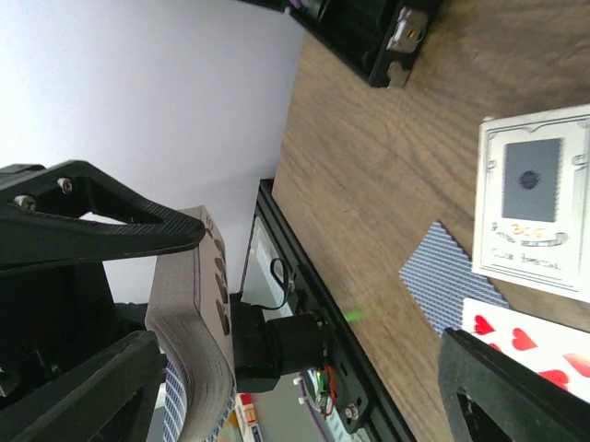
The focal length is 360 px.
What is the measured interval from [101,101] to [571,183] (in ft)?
1.683

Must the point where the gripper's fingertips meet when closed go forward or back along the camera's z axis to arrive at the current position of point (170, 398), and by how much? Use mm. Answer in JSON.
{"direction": "forward", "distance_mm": 19}

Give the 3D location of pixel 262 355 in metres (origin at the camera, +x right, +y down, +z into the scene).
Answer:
(-0.030, 0.133, 0.353)

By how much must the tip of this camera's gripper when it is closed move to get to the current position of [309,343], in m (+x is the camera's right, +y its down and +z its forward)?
(0.016, 0.100, 0.297)

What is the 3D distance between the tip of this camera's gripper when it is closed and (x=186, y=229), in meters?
0.067

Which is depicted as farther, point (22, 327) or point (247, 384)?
point (247, 384)

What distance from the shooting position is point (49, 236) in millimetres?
122

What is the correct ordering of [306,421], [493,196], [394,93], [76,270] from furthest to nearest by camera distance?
[306,421]
[394,93]
[493,196]
[76,270]

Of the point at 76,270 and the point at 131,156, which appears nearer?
the point at 76,270

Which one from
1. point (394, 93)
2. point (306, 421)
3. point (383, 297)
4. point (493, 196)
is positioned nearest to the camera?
point (493, 196)

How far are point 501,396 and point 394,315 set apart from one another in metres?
0.257

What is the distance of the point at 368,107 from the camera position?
337 millimetres

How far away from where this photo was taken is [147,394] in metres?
0.087

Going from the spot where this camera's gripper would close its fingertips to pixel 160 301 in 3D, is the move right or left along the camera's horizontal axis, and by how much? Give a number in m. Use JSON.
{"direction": "left", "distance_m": 0.040}

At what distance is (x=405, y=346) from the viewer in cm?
30.2

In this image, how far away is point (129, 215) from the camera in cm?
15.3

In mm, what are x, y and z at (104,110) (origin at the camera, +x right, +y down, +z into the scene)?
(-255, -149, 483)

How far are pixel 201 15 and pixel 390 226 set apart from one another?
363mm

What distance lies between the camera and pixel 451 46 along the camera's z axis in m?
0.246

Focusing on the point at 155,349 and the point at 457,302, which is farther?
the point at 457,302

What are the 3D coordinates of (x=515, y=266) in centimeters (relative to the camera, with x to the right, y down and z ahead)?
(11.9, 2.4, 19.0)

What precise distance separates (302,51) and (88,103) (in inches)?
11.43

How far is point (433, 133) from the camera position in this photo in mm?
265

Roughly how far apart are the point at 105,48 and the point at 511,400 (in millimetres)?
525

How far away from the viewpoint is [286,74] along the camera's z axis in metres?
0.538

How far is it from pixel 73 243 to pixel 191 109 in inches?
17.28

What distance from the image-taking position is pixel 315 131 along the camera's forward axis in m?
0.435
